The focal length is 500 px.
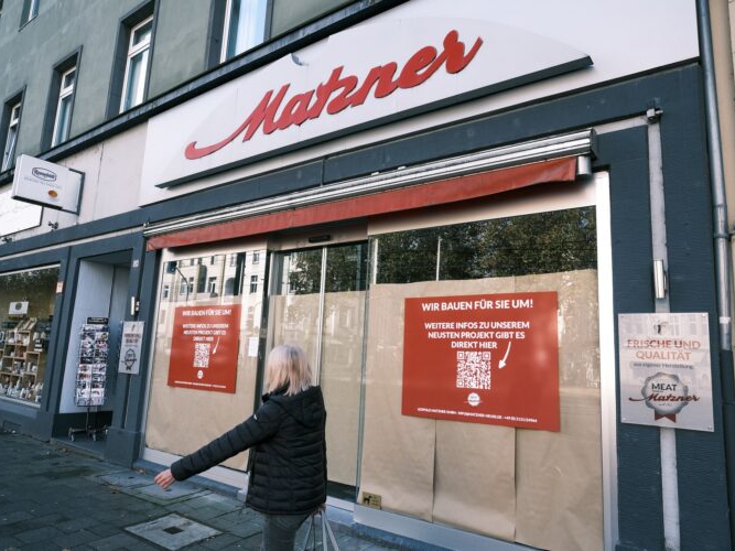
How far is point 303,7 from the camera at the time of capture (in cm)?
636

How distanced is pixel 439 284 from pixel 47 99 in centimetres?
1118

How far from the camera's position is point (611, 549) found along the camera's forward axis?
11.3 ft

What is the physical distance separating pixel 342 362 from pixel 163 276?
345 cm

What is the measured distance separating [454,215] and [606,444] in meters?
2.25

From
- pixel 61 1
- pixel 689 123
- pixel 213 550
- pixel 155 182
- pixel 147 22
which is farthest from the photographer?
pixel 61 1

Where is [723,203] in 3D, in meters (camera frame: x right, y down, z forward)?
(2.38, -0.48, 3.31)

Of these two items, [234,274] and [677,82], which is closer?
[677,82]

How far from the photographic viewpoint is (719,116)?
3.46 m

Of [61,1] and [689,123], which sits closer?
[689,123]

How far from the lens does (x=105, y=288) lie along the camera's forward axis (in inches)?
370

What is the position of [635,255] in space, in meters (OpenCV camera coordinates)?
(1.93, -0.15, 3.58)

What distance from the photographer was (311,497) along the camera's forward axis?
285cm

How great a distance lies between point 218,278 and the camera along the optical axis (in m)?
6.80

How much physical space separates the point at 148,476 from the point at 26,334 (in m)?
6.14

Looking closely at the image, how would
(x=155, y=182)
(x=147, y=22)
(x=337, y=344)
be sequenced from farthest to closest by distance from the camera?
(x=147, y=22), (x=155, y=182), (x=337, y=344)

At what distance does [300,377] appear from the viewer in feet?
9.70

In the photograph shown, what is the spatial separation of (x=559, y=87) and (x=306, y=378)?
3111 millimetres

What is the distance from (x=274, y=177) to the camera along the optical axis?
6193 millimetres

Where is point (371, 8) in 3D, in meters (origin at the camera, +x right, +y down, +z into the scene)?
(0.05, -2.90, 5.43)

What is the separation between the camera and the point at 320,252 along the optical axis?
6052 mm

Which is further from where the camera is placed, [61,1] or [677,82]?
[61,1]

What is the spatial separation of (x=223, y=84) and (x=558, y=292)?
18.2 ft
